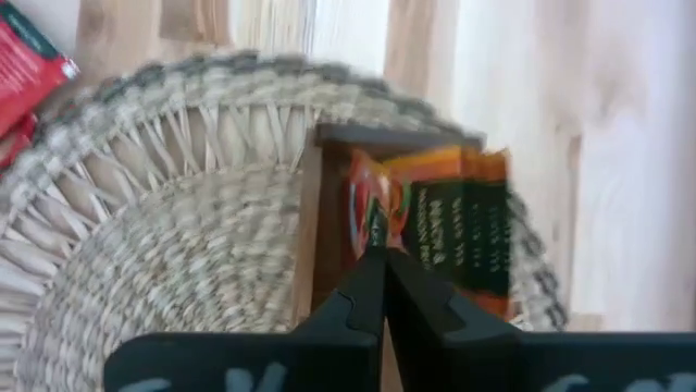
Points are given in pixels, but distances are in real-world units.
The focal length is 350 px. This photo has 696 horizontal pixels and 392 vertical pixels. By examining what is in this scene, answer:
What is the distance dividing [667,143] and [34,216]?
15.09 inches

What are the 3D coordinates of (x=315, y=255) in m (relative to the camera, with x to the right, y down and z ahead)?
(-0.015, 0.024, 0.155)

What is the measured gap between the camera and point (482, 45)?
21.8 cm

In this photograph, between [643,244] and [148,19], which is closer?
[148,19]

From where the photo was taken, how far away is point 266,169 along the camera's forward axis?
0.661 ft

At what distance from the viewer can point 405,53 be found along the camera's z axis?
213mm

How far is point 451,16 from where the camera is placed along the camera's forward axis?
0.216 m

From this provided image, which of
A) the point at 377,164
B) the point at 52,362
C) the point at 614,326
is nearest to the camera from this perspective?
the point at 377,164

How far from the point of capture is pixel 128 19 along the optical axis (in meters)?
0.197

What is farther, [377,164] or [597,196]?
[597,196]

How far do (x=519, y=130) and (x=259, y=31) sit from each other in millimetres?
168

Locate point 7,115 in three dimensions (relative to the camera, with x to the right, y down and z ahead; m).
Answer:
(-0.177, -0.043, 0.180)

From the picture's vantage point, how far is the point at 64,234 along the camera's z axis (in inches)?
7.49

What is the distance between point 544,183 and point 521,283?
6.4 centimetres

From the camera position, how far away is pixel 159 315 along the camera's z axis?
7.61 inches

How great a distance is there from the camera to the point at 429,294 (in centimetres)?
7.3

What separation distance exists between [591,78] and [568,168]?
60mm

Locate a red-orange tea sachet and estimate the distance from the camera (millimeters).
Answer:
(440, 222), 138 millimeters
